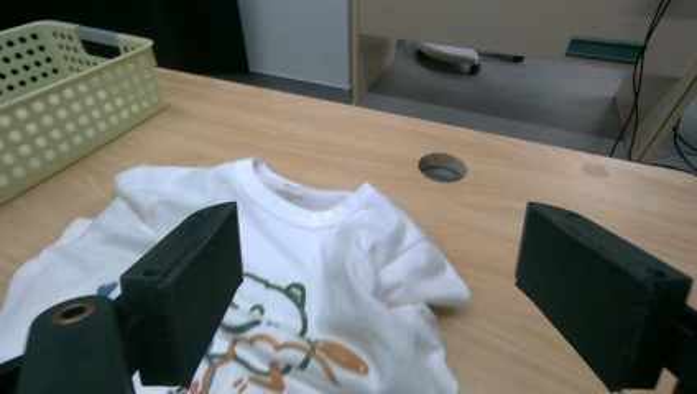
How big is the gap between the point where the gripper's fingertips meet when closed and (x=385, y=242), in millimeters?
134

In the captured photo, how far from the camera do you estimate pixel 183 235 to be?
77 mm

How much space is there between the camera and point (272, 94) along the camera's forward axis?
0.494m

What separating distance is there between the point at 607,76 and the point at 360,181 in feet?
6.679

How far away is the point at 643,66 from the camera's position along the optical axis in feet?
3.646

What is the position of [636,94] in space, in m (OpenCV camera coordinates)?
(0.910, -0.322, 1.116)

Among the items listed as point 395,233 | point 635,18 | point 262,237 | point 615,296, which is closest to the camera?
point 615,296

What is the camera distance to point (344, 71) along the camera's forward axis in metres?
1.560

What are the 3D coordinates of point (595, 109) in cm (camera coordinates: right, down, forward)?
(108.5, -38.3, 155.1)

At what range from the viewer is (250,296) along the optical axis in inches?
10.18

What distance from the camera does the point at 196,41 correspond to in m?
1.287

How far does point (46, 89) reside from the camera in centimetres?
33.3

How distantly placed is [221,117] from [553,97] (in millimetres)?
1656

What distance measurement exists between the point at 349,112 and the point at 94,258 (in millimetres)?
309

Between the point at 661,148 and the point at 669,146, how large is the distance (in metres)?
0.037

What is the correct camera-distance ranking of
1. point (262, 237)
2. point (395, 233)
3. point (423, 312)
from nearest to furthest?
point (423, 312) → point (395, 233) → point (262, 237)

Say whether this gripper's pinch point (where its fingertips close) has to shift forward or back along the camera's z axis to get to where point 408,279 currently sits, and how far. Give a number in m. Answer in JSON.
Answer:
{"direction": "forward", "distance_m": 0.119}

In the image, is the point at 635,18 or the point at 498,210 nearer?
the point at 498,210

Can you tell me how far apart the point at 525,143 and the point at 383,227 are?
24.0 centimetres

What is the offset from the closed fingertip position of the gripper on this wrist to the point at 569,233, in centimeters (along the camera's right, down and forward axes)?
(4.0, 0.2, -3.5)

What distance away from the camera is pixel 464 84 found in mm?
1744

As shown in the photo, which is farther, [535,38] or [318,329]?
[535,38]

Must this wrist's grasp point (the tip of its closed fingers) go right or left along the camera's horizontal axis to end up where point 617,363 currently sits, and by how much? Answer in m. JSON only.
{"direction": "right", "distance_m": 0.042}

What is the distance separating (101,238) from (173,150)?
0.442ft

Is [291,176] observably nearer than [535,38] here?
Yes

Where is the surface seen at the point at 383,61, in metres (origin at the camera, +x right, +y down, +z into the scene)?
(0.184, -0.690, 1.821)

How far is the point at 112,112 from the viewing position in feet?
1.315
